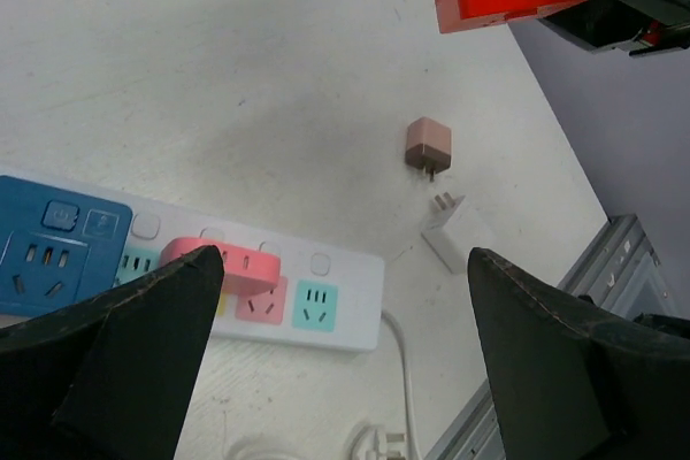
Flicking between left and right images of a stereo camera here, which would appear to jump more: the white power strip at column 340, row 277 or the blue cube socket at column 62, row 237?
the blue cube socket

Adding atmospheric haze in post, where far objects fade toward gray, which of the blue cube socket at column 62, row 237 or the white power strip at column 340, row 277 would keep more of its original color?
the blue cube socket

To get the blue cube socket at column 62, row 237 out of the picture by the shortest sideways route, do I slide it right or left?
left

Picture this frame reflected across its vertical center line. On which side of the blue cube socket at column 62, row 237, left or right, does the white power strip at column 340, row 277 land?
left

